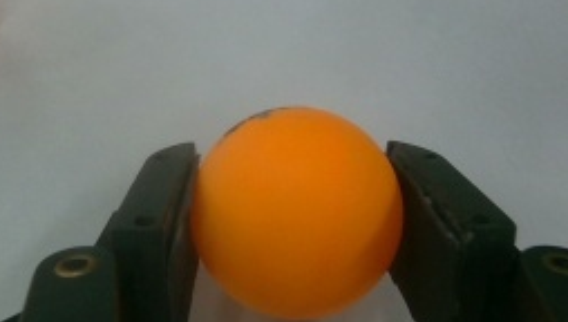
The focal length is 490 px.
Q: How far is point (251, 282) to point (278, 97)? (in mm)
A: Somewhere around 83 millimetres.
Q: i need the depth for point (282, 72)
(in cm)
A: Point (282, 72) sits about 15.1 centimetres away.
